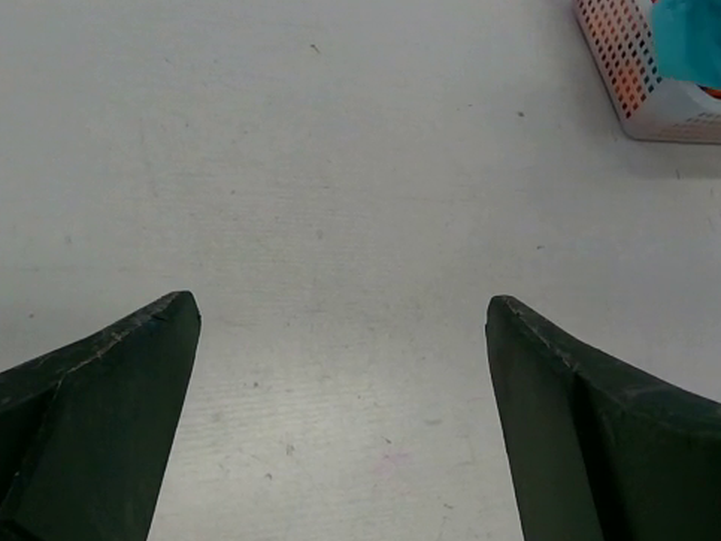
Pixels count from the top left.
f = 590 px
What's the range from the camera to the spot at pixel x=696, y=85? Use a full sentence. The spot at pixel x=696, y=85 lies at roughly 48.9 cm from the camera.
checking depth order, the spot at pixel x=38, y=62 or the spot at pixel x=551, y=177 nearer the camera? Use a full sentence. Out of the spot at pixel x=38, y=62 and the spot at pixel x=551, y=177, closest to the camera is the spot at pixel x=38, y=62.
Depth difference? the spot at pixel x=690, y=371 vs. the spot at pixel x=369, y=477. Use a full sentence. From the camera, the spot at pixel x=690, y=371 is more distant than the spot at pixel x=369, y=477 by 12.6 cm.
